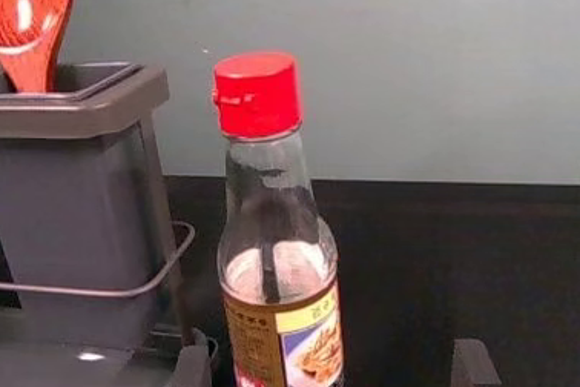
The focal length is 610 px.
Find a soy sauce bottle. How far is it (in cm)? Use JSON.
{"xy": [286, 344], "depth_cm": 23.7}
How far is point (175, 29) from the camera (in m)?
0.82
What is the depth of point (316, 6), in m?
0.76
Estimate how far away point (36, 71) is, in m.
0.26
